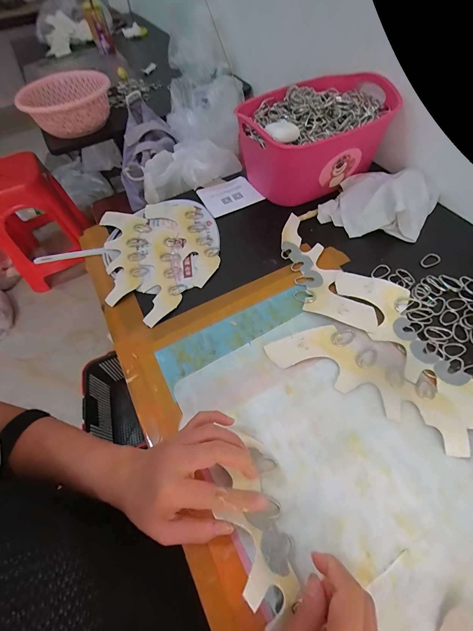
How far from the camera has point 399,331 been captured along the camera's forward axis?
1.256 ft

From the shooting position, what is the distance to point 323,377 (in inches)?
14.04

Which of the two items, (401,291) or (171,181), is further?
(171,181)

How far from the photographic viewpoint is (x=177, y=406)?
13.86 inches

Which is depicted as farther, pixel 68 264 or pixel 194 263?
pixel 68 264

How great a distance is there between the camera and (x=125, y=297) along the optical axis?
456mm

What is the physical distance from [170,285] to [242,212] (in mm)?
206

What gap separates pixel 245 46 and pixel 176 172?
2.460 ft

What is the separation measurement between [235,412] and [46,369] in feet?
3.946

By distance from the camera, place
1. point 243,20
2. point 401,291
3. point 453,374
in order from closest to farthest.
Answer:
point 453,374, point 401,291, point 243,20

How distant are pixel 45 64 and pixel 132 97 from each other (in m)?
0.819

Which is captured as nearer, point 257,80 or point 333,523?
point 333,523

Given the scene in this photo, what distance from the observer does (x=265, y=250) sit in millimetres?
486

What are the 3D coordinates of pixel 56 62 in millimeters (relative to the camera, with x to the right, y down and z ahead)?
(-692, -972, 1116)

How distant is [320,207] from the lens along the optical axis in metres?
0.518

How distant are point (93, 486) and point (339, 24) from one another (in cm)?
159.1

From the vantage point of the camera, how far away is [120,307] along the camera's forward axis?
0.449 metres

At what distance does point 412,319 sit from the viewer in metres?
0.392

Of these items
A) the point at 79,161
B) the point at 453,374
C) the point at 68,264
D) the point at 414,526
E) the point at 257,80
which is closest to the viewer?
the point at 414,526

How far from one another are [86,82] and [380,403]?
1.055 m

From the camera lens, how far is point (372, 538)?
271 mm

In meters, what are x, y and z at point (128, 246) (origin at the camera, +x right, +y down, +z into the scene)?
(-0.189, -0.121, 0.508)

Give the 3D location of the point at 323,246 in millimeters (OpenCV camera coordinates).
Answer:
(143, -113, 477)
